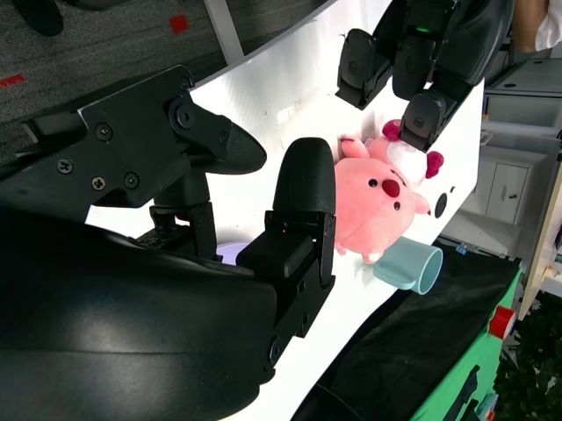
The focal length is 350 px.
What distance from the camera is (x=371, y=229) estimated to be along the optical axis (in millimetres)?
408

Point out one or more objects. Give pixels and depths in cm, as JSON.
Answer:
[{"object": "doll", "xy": [378, 197], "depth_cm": 40.1}]
